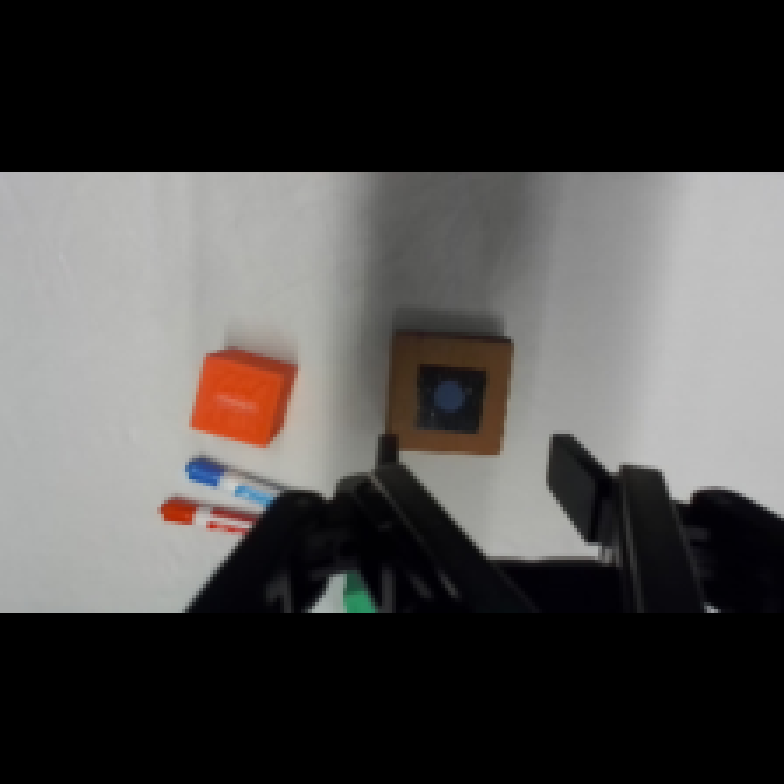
Operator: After img = np.fliplr(img), which side of the orange cube seen at [243, 397] is the block seen at [446, 393] on, right or left?
Robot: left
Operator: If the image's left-right axis were kept as is, which side of the orange cube seen at [243, 397] would the block seen at [446, 393] be on: left or right?
Robot: right
